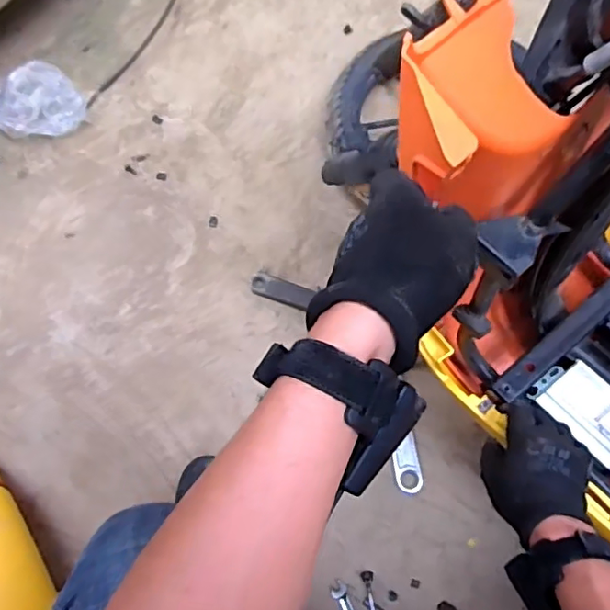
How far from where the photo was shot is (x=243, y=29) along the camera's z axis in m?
1.07

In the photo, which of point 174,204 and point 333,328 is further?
point 174,204

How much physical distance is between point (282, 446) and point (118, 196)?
30.51 inches

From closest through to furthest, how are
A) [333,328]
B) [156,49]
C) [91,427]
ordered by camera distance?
1. [333,328]
2. [91,427]
3. [156,49]

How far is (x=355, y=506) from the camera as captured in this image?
790mm

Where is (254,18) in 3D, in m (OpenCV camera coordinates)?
(-0.095, -0.517, 1.080)

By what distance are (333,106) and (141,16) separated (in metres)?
0.41

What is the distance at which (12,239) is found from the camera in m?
0.87

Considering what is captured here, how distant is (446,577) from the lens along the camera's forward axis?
0.74 meters

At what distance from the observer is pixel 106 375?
81.2 cm

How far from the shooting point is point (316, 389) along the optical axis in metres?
0.25

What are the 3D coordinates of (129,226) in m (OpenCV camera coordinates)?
(-0.282, -0.122, 0.892)

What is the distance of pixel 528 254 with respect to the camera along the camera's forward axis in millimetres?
418

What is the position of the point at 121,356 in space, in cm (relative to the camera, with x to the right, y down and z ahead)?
(-27.7, 8.0, 82.3)

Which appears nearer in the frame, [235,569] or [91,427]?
[235,569]

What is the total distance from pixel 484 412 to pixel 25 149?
0.84 metres

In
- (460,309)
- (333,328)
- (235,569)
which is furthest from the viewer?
(460,309)

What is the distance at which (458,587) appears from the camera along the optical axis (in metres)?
0.73

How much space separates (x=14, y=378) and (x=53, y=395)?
0.06 metres

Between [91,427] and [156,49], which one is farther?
[156,49]

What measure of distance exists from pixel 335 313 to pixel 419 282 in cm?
4.3

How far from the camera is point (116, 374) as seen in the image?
32.06 inches

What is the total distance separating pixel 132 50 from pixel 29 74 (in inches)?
7.11
